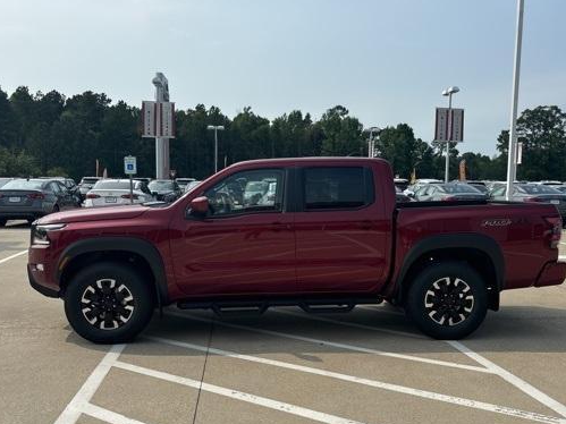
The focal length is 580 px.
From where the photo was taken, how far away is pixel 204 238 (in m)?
5.80

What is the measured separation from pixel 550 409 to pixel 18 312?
6.20m

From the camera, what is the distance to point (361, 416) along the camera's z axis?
13.4 feet

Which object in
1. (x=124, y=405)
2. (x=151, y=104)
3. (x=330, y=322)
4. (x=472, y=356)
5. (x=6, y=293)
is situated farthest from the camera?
(x=151, y=104)

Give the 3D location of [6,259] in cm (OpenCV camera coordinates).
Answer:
(-557, 95, 1169)

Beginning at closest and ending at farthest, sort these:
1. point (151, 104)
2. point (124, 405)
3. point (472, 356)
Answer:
point (124, 405), point (472, 356), point (151, 104)

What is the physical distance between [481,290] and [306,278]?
72.4 inches

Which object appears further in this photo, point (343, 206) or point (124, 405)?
point (343, 206)

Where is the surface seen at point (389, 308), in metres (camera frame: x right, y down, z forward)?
(1.42, 1.30, 7.62)

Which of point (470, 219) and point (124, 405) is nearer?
point (124, 405)

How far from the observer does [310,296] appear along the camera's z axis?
6.04 metres

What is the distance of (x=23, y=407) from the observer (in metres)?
4.27

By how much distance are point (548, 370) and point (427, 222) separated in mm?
1797

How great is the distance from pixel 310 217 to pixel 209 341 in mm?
1682

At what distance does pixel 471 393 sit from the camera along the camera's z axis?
4508 millimetres

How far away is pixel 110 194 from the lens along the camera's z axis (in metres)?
17.0

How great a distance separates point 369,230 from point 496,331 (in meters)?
2.02

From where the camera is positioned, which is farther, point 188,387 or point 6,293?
point 6,293

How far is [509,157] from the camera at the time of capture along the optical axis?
733 inches

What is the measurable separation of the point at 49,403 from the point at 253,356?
73.5 inches

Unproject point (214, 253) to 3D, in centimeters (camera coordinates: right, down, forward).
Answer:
(-69, 42, 581)

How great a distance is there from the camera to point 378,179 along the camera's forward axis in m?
6.09

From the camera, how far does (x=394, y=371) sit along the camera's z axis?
16.6ft
